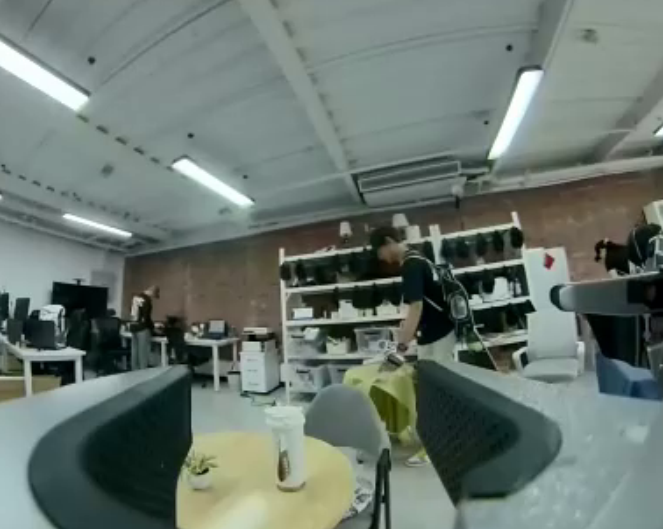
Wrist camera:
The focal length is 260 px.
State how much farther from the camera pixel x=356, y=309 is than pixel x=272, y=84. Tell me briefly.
In this image, pixel x=356, y=309 is behind pixel x=272, y=84 by roughly 1.4 m.
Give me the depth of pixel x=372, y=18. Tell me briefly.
Pixel x=372, y=18 is at a depth of 1.3 m.
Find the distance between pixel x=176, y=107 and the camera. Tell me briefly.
In camera coordinates, pixel x=176, y=107 has a depth of 1.9 m.
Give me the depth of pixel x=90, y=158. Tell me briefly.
The range from the camera to pixel x=90, y=158 is 2.3 m.
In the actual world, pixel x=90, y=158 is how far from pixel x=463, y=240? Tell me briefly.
The real-world distance between pixel x=90, y=158 and pixel x=463, y=240 is approximately 4.6 m.
